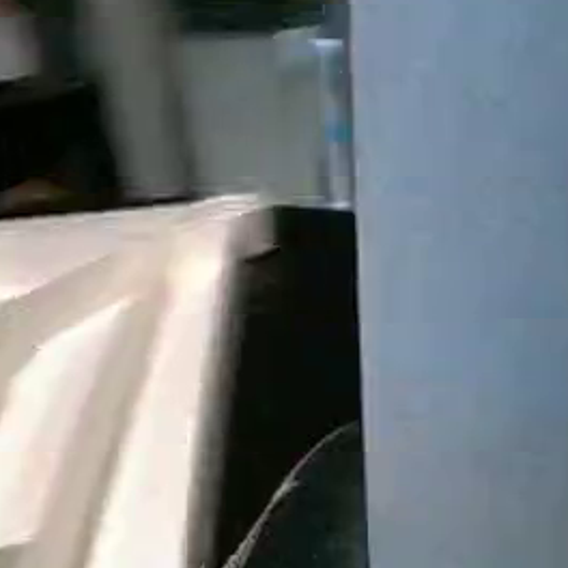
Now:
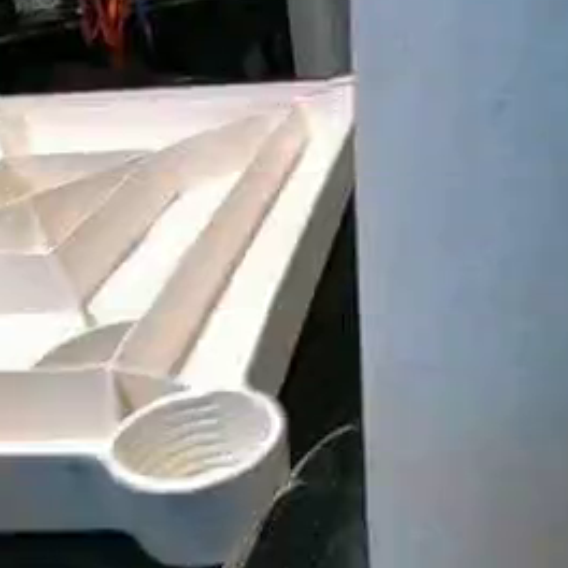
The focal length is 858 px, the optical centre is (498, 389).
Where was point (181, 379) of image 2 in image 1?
out of view
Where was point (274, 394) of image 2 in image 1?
out of view
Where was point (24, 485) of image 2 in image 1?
out of view
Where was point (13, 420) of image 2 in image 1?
out of view
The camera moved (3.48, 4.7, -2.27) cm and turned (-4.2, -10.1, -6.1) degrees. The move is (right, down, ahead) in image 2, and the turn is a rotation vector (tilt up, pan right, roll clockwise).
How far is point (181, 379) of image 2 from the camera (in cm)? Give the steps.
Same point in image 1: out of view, so can't triangulate
Depth: about 32.6 cm
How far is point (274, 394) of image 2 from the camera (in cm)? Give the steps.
Same point in image 1: out of view, so can't triangulate
Depth: about 36.3 cm
